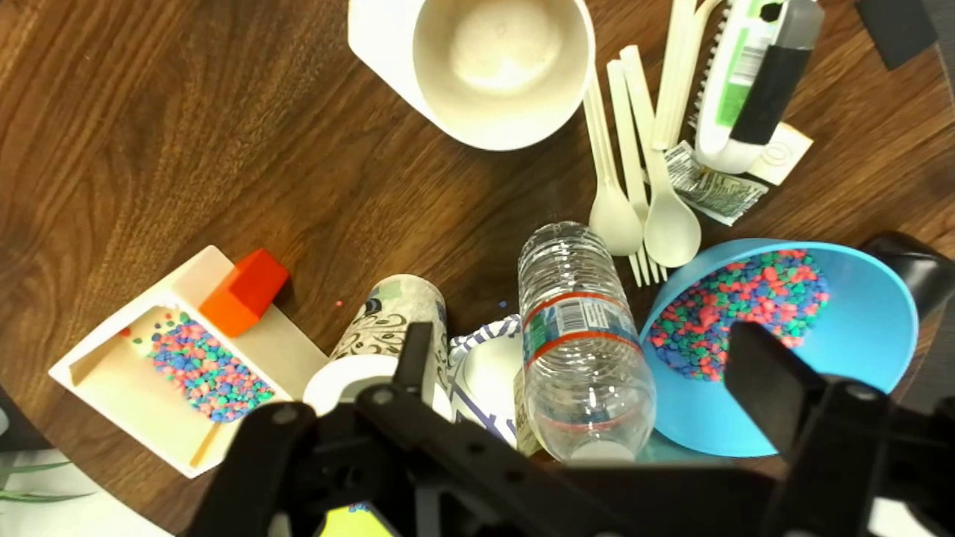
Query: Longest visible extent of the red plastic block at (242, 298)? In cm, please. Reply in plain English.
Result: The longest measurement of the red plastic block at (242, 298) is around 6.6 cm.
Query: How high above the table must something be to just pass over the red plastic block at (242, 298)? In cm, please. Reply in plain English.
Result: Measured up from the table, the highest point of the red plastic block at (242, 298) is at 6.4 cm.
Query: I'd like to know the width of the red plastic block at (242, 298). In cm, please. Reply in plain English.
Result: The red plastic block at (242, 298) has a width of 3.5 cm.
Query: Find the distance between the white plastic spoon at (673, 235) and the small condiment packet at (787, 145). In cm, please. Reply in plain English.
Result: The small condiment packet at (787, 145) lies at a distance from the white plastic spoon at (673, 235) of about 8.7 cm.
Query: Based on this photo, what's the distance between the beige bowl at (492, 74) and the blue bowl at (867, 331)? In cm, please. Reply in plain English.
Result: The Euclidean distance from the beige bowl at (492, 74) to the blue bowl at (867, 331) measures 30.9 cm.
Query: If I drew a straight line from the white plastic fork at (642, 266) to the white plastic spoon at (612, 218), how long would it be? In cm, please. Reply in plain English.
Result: The Euclidean distance from the white plastic fork at (642, 266) to the white plastic spoon at (612, 218) measures 4.3 cm.
